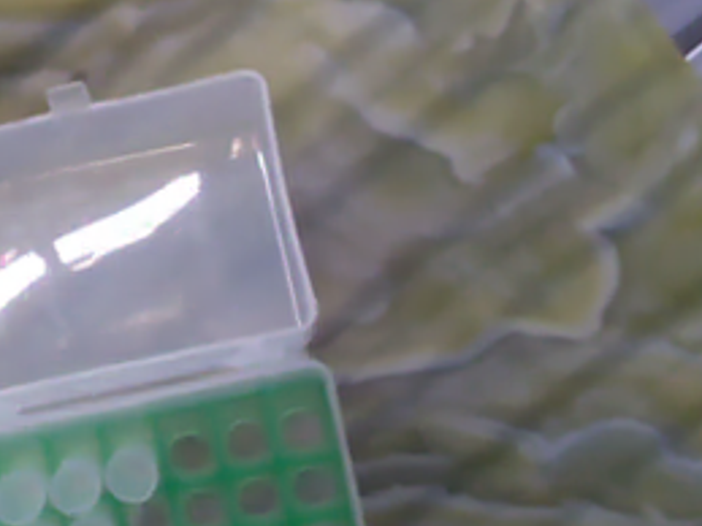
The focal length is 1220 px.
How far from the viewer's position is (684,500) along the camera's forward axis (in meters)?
0.516

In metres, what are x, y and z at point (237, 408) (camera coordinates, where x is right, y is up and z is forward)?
(-0.034, -0.043, 0.364)

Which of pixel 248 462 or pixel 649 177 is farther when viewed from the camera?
pixel 649 177

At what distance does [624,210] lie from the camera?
508 mm

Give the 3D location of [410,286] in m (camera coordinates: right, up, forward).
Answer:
(0.024, -0.009, 0.501)

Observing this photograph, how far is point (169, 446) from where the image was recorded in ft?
1.182

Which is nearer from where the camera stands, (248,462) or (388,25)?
(248,462)

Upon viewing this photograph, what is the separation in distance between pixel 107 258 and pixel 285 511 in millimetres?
166

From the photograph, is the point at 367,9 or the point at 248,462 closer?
the point at 248,462

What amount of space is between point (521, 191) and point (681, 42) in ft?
0.274

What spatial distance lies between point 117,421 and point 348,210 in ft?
0.546

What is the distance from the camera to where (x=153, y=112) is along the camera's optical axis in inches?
15.82

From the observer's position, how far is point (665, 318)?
511 mm

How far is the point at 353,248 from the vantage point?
19.59 inches

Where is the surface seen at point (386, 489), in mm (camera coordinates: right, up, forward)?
(15, -93, 504)

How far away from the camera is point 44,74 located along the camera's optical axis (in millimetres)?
482

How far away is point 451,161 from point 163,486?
201mm

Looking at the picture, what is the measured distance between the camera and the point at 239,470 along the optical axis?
0.362 meters

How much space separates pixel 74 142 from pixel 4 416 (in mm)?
96

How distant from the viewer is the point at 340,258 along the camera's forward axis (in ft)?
1.631
